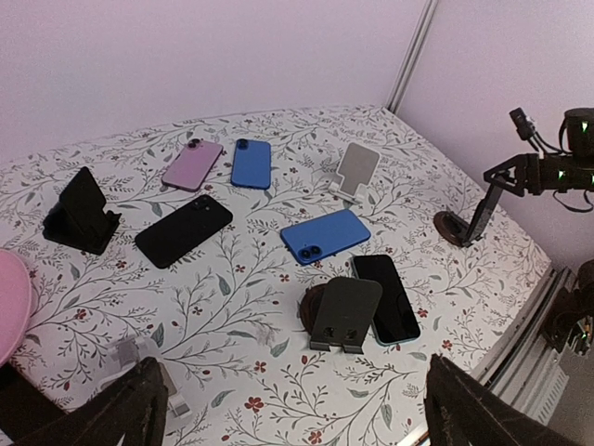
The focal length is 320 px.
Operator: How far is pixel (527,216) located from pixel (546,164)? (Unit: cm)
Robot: About 38.5 cm
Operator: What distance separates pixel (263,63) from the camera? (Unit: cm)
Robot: About 66.0 cm
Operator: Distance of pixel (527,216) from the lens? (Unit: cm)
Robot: About 68.4 cm
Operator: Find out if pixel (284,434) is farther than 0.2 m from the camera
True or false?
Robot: True
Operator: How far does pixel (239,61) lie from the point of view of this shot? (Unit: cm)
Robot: About 62.7 cm
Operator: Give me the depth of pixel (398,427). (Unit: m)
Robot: About 0.309 m
